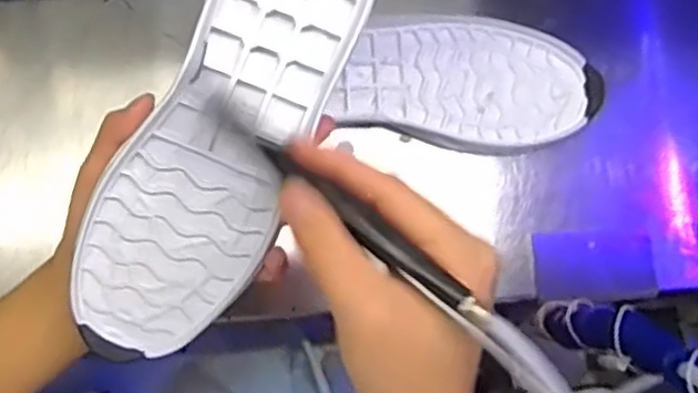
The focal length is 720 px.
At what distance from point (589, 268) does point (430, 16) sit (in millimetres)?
212

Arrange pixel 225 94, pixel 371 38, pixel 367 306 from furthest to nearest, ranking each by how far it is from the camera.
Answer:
1. pixel 371 38
2. pixel 225 94
3. pixel 367 306

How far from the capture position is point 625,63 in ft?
1.893

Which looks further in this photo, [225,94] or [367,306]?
[225,94]

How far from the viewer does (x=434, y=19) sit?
0.544 m

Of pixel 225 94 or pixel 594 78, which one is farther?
pixel 594 78

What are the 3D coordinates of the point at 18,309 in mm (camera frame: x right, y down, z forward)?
(-180, 62, 375)

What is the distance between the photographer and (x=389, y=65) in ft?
1.732

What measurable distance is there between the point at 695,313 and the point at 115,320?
17.95 inches

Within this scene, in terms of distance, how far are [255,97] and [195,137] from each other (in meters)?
0.037

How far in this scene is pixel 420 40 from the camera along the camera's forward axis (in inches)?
21.10

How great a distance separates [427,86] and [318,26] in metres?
0.194

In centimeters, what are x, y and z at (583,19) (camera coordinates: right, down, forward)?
(17.3, -13.6, 57.2)

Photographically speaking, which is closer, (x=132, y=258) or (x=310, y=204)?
(x=310, y=204)

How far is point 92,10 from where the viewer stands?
0.504 meters

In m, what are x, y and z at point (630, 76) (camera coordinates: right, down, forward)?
(0.207, -0.092, 0.577)

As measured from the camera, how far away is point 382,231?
292 millimetres

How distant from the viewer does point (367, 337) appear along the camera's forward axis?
0.281 meters

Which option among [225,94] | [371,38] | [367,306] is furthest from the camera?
[371,38]

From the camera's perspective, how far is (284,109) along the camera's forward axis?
0.356 meters

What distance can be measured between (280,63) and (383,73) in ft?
0.612

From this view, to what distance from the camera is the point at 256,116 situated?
35.4cm

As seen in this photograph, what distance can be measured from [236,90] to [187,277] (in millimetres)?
101
